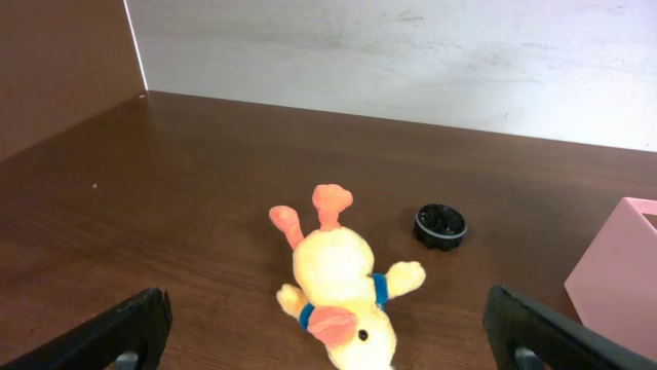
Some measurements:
Pushed sideways the short way to the frame's border, which border does the small black round cap near 441,227 hit, right or left?
Options: left | right
right
From the viewpoint of someone looking back toward the camera, is the yellow plush duck left of the small black round cap near 441,227?
Options: yes | no
no
If a loop walks image rows from top to bottom, which of the yellow plush duck or the small black round cap near 441,227 does it hit last?
Options: the yellow plush duck | the small black round cap
the yellow plush duck
In top-left-origin pixel coordinates, would checking whether the y of the small black round cap near 441,227 exceeds the y of the yellow plush duck return true?
Options: no | yes
no
